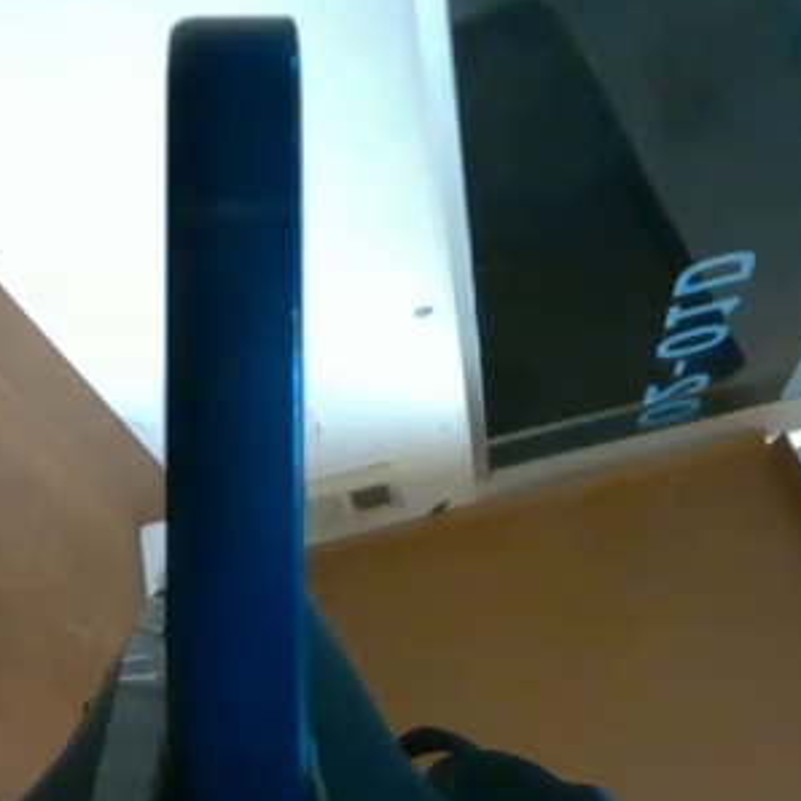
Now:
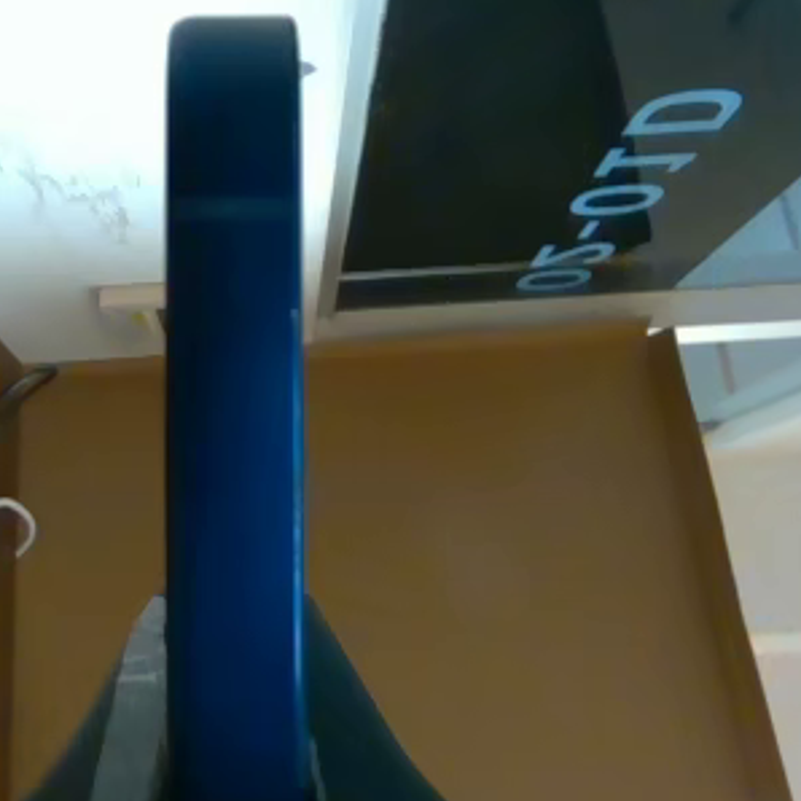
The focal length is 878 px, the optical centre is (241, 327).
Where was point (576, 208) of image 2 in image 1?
[662, 353]
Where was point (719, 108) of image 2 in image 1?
[740, 265]
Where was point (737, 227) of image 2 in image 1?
out of view
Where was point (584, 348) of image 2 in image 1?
[712, 464]
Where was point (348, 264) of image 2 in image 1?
[491, 431]
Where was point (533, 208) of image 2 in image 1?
[630, 359]
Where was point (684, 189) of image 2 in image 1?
[746, 321]
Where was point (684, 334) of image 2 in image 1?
[798, 438]
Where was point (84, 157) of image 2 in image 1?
hidden
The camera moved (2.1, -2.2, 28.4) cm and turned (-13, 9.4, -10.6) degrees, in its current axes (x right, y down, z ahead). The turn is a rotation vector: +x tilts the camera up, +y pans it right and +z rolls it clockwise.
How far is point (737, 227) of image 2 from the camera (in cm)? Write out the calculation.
In image 1: out of view, so can't triangulate
Estimated depth ~ 91.4 cm
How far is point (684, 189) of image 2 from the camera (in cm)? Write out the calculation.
In image 1: (746, 321)
Lens distortion: small
Without the rotation = (746, 321) rotated by (13, -9.4, 10.6) degrees = (587, 203)
Parallax in x = 587 - 684 = -97 px
Pixels from centre = 587 - 241 = 346 px
Depth = (focal length * move right - pixels from centre * move ahead) / parallax = (878 * 2.1 - 346 * 28.4) / (-97) = (1843.8 - 9826.4) / (-97) = -7982.6 / (-97) = 82.3 cm
